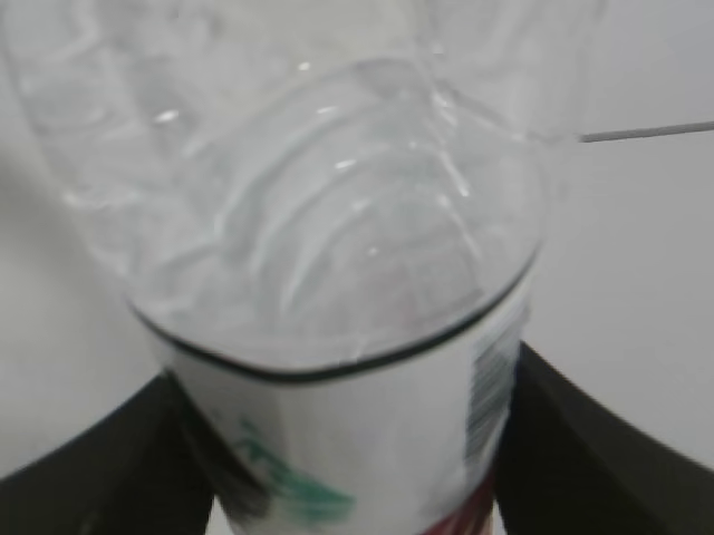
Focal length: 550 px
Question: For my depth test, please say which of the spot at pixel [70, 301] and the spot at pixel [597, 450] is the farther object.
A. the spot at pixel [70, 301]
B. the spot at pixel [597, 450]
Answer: A

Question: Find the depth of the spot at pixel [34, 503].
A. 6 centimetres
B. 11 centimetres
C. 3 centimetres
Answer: A

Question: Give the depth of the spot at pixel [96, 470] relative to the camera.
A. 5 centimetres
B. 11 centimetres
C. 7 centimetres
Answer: C

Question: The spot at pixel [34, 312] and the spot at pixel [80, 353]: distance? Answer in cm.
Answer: 3 centimetres.

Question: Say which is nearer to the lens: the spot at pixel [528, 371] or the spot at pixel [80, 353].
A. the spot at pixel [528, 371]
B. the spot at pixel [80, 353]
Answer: A

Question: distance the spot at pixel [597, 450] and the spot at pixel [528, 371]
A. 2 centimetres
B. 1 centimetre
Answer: A

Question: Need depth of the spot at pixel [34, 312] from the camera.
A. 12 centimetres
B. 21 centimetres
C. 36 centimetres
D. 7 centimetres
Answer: B

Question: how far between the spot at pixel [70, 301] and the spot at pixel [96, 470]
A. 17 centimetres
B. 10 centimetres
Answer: A

